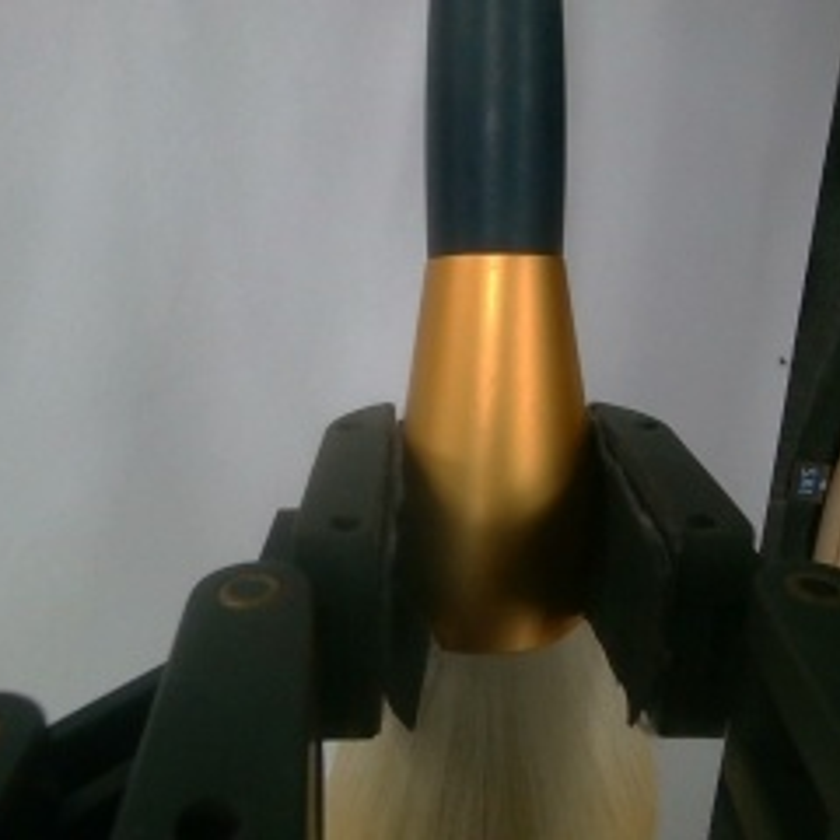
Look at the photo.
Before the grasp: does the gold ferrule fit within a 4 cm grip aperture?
yep
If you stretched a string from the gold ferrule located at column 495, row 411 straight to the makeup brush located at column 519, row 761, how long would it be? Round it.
roughly 4 cm
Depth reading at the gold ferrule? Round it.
Close to 8 cm.
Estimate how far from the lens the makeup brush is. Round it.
The makeup brush sits about 8 cm away.
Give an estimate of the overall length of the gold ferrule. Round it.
I make the gold ferrule about 4 cm.
